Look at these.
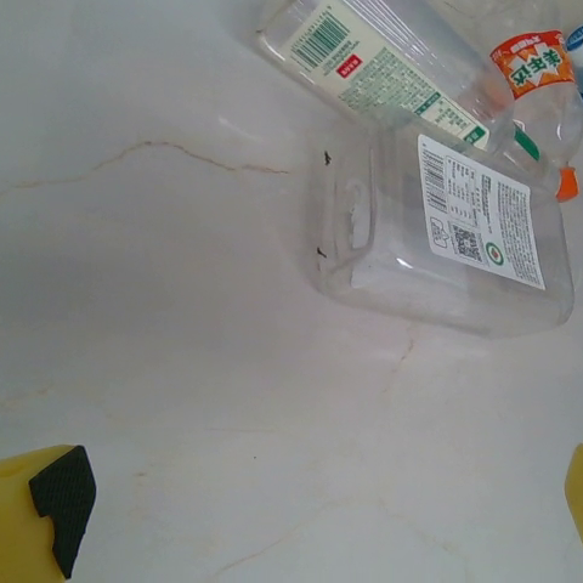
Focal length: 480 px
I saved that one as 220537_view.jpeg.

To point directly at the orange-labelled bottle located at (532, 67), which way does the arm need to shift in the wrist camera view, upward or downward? up
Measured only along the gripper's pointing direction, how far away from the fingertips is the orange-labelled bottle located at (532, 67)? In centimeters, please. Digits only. 28.4
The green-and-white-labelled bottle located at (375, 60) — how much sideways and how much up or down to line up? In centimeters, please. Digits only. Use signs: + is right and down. (+2.2, -7.3)
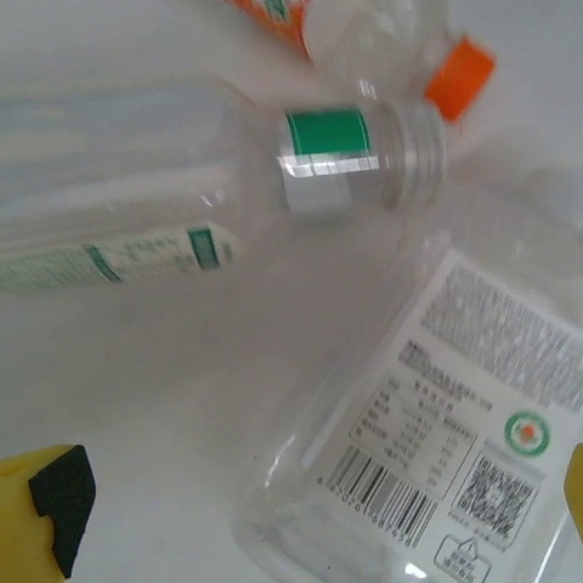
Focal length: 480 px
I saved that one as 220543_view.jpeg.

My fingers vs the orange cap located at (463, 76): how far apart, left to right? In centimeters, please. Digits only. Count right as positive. +5.2
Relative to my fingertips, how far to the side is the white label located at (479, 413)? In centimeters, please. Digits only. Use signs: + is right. +4.4
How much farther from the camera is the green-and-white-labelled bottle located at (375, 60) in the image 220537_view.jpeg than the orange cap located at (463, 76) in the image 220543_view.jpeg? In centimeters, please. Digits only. 3.5
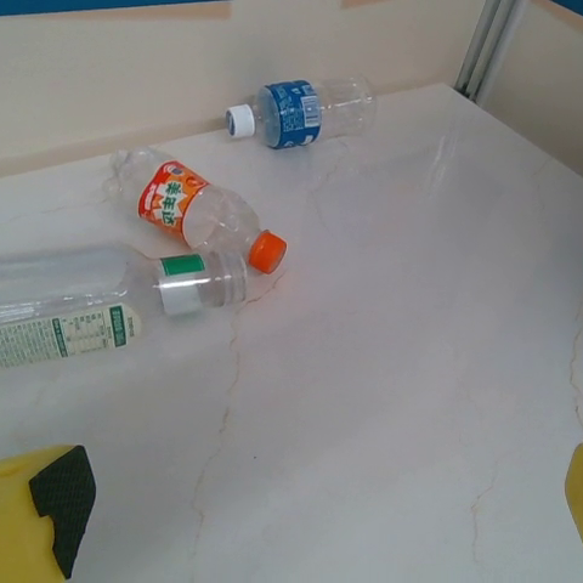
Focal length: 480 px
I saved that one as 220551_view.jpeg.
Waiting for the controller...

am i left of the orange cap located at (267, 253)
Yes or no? No.
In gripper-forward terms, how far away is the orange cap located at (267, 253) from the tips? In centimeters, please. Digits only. 26.9
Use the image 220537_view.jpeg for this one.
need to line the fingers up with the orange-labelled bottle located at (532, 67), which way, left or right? right
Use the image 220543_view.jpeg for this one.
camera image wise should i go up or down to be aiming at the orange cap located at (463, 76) up
